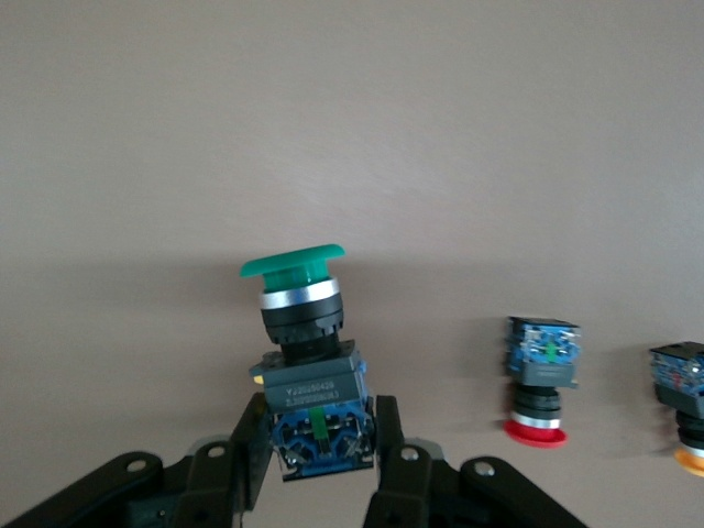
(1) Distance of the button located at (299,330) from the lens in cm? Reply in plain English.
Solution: I'd say 15.0 centimeters.
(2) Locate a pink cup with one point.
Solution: I don't see any pink cup in this image.
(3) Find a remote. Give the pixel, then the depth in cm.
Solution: I'd need a view that shows the remote, and this one doesn't.
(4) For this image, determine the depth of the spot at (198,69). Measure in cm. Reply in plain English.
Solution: 25.8 centimeters from the camera.
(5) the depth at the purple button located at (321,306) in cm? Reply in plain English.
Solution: I can't see the purple button here.
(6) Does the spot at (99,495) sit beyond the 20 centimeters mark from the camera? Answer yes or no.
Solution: No.
